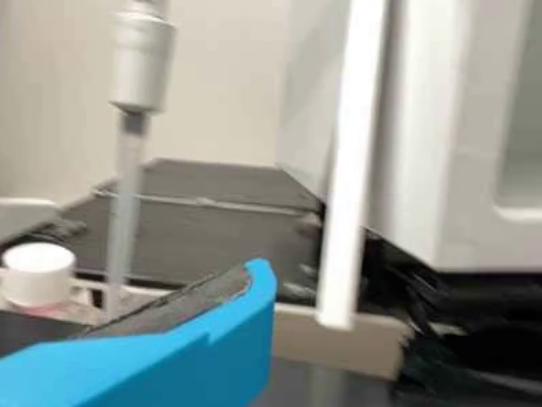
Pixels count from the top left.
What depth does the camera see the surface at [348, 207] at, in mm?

Looks like 353 millimeters.

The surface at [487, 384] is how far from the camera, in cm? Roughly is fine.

Maybe 32 centimeters.

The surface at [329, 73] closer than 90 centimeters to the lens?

yes

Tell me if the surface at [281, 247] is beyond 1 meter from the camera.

no

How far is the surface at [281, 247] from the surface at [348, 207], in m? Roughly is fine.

I get 0.17 meters.

